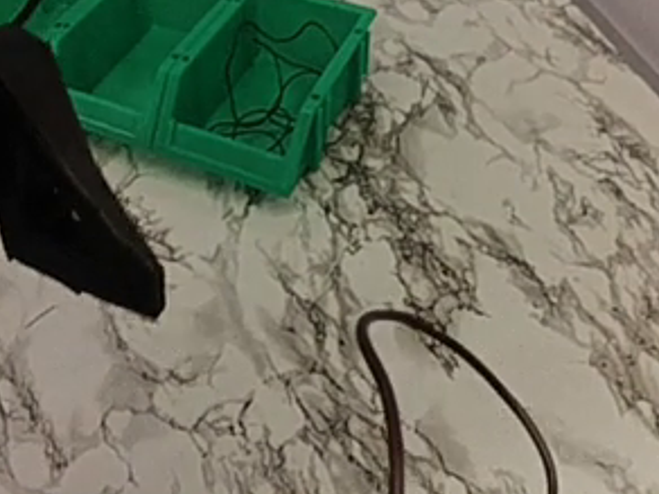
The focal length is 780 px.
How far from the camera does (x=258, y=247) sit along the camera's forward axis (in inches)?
22.84

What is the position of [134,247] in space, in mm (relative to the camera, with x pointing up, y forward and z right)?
(0, 173, -44)

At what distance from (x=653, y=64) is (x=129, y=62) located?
52.2 centimetres

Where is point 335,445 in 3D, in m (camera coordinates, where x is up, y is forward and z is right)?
(-0.126, 0.484, 0.003)

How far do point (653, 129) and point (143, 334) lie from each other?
47.9cm

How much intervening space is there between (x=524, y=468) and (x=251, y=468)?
0.565 feet

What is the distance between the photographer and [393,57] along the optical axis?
28.41 inches

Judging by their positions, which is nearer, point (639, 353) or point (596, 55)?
point (639, 353)

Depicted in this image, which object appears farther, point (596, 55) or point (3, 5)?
point (596, 55)

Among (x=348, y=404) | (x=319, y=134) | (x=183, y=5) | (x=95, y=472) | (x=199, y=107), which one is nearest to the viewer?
(x=95, y=472)

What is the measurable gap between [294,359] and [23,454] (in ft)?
0.633

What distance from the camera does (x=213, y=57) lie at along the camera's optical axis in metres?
0.623

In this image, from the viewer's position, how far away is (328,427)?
0.492 meters

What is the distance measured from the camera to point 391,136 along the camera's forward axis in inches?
25.82

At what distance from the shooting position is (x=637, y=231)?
594 millimetres

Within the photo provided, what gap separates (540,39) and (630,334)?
0.347 meters

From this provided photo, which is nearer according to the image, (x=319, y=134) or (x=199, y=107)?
(x=319, y=134)

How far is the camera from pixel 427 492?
46.4cm

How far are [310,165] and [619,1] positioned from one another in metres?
0.401

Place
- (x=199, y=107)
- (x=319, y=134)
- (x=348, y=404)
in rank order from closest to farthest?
1. (x=348, y=404)
2. (x=319, y=134)
3. (x=199, y=107)

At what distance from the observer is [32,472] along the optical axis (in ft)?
1.527

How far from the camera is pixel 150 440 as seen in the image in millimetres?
483

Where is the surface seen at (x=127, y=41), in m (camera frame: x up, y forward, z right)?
(0.194, 0.714, -0.196)
